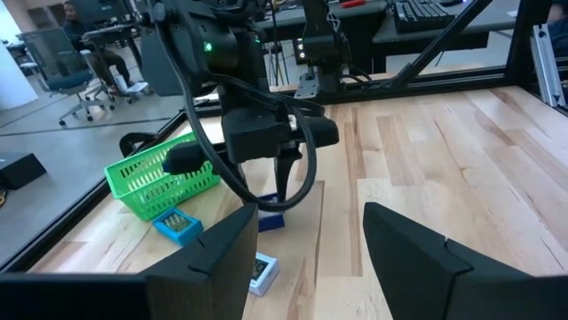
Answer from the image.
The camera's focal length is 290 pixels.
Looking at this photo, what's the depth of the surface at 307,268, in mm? The camera is 280 millimetres from the surface at 307,268.
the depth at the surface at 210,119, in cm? It's roughly 67.1 centimetres from the lens.
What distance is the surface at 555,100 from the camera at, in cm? Looks like 46.1 centimetres.
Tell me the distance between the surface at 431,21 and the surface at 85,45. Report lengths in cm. That's roughly 420.6 centimetres.
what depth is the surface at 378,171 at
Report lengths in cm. I'd estimate 39.5 centimetres.
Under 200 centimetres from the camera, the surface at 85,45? no
